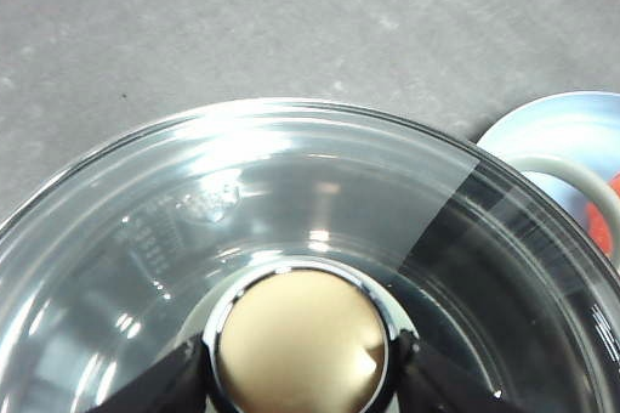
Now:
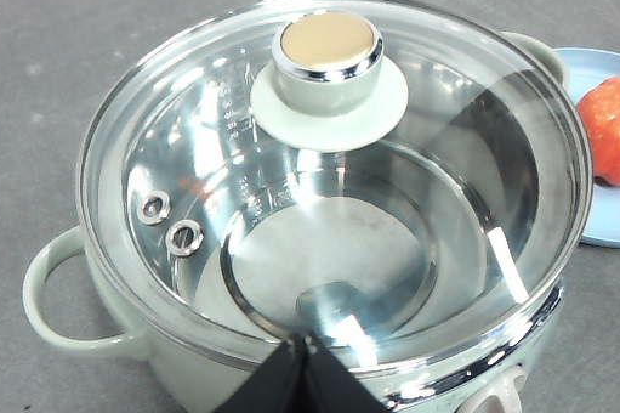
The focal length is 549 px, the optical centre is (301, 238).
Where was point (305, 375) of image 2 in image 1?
on the gripper
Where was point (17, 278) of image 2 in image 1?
out of view
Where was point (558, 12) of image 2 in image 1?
[569, 22]
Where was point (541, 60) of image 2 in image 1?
[591, 197]
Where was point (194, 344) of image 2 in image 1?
out of view
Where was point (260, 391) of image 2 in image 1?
on the gripper
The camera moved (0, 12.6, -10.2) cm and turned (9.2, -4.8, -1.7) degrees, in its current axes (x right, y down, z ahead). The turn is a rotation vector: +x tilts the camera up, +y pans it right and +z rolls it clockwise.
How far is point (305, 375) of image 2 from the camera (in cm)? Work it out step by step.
In image 1: it moves with the camera, so can't triangulate
Depth by eye ≈ 10.9 cm
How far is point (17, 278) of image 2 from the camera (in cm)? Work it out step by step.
In image 1: out of view, so can't triangulate
Depth by eye ≈ 40.3 cm
